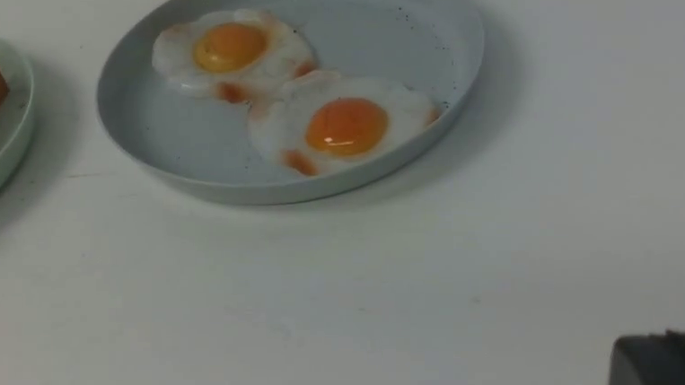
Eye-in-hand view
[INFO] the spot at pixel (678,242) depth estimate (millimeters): 293
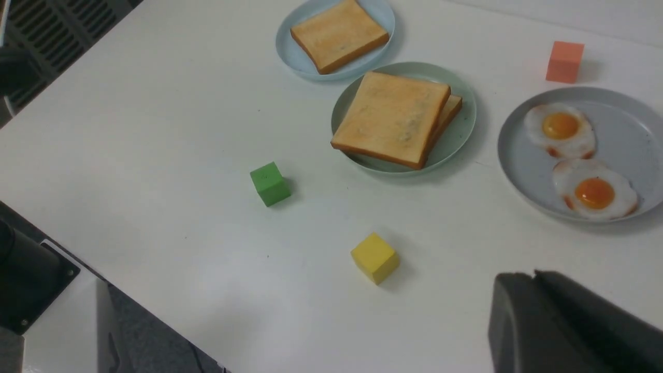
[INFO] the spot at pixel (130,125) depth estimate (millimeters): 737
